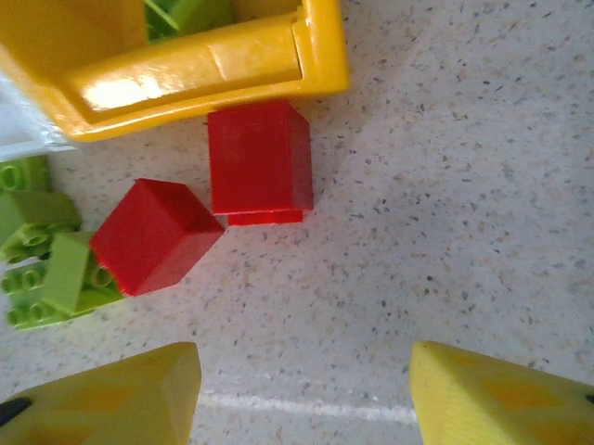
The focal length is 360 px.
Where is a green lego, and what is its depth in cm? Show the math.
Position in the image: (33, 215)
Opposite edges: (40, 192), (40, 257)
Size in the image = 257 − 192 = 65 px
Actual size ≈ 3.3 cm
Distance = focal length × actual size ÷ size in the image = 360 × 3.3 ÷ 65 = 18.3 cm
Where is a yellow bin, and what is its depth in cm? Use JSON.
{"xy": [81, 56], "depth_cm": 15.3}
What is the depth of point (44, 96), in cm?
13.6
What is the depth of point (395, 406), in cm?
15.0
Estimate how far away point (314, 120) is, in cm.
15.5
